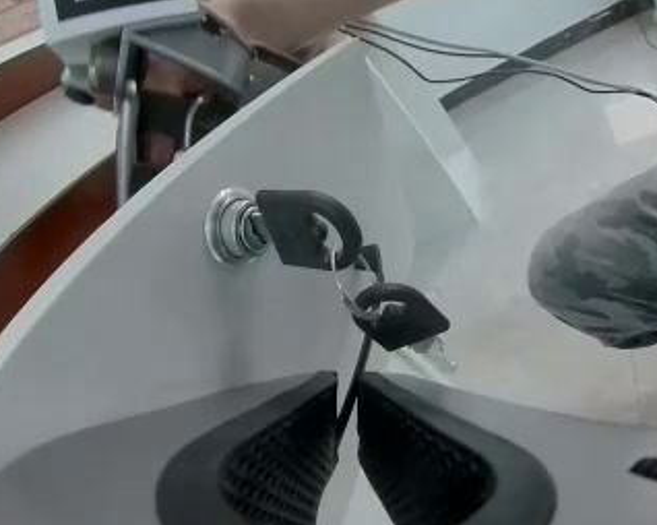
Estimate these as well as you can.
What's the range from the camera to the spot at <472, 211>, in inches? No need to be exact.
32 in

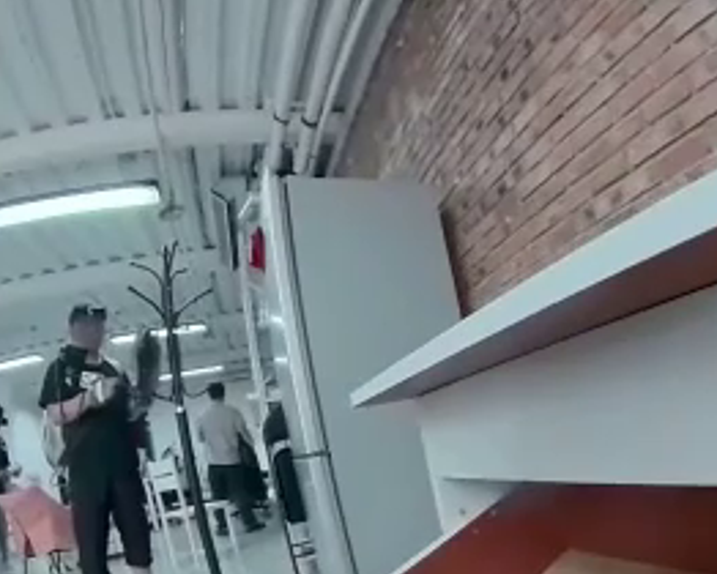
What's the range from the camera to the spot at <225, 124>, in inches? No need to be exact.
120 in

